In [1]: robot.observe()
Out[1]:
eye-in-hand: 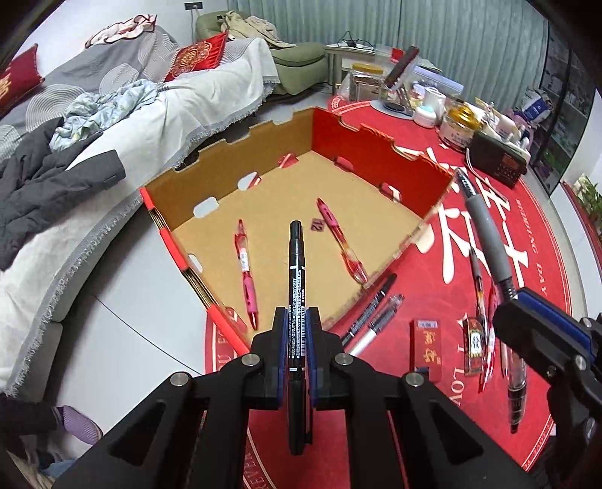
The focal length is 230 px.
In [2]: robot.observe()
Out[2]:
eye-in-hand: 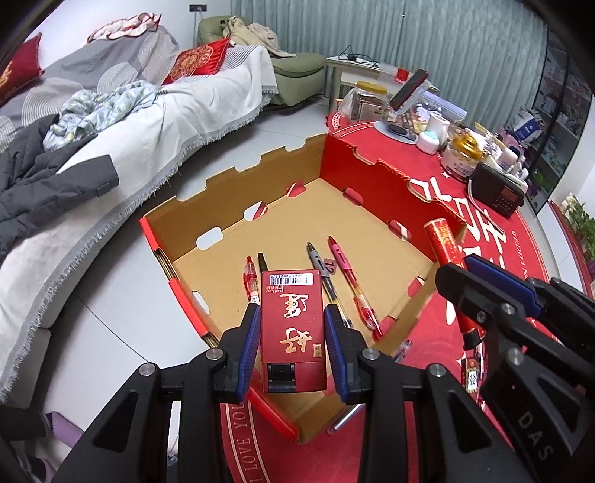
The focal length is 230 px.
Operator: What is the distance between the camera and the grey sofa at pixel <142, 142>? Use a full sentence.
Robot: The grey sofa at pixel <142, 142> has a depth from the camera of 60.6 cm.
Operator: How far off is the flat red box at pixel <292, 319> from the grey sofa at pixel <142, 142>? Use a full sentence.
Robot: Taking depth into account, the grey sofa at pixel <142, 142> and the flat red box at pixel <292, 319> are 83.0 cm apart.
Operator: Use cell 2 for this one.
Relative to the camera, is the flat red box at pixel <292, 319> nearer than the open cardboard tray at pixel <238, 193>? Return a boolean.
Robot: True
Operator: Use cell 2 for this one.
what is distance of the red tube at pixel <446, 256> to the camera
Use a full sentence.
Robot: The depth of the red tube at pixel <446, 256> is 10.3 cm.
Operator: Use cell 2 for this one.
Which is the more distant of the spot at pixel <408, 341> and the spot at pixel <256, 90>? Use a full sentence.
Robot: When the spot at pixel <408, 341> and the spot at pixel <256, 90> are compared by camera distance, the farther is the spot at pixel <256, 90>.
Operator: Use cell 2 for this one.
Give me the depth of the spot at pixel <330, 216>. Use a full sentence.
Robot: The range from the camera to the spot at pixel <330, 216> is 32.8 cm.
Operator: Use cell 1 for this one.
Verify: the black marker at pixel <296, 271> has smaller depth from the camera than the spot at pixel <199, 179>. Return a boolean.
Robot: True
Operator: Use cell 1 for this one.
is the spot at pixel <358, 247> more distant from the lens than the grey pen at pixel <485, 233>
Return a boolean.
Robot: True
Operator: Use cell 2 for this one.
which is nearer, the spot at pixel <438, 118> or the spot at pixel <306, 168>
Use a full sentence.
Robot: Between the spot at pixel <438, 118> and the spot at pixel <306, 168>, the one that comes first in depth is the spot at pixel <306, 168>.
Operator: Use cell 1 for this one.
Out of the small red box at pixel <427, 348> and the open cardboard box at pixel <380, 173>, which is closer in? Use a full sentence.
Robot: Of the open cardboard box at pixel <380, 173> and the small red box at pixel <427, 348>, the one nearer the lens is the small red box.
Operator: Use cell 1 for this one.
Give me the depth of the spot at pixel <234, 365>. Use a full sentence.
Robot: The camera depth at the spot at pixel <234, 365> is 7.3 cm.
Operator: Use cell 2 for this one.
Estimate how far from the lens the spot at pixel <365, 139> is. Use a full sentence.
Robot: The spot at pixel <365, 139> has a depth from the camera of 50.3 cm.
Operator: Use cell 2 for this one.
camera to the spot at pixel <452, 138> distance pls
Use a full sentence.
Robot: From the lens, the spot at pixel <452, 138> is about 41.4 cm away.
